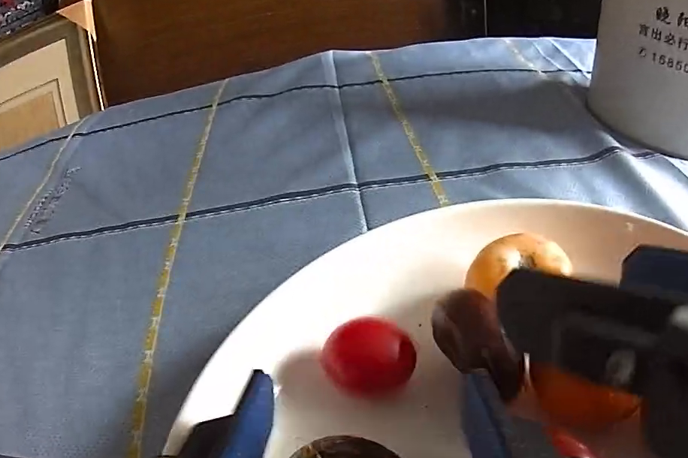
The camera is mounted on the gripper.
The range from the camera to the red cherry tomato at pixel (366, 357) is 0.15 metres.
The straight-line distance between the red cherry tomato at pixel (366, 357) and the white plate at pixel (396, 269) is 0.05 metres.
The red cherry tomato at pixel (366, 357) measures 0.03 metres across.
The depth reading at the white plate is 0.18 metres.
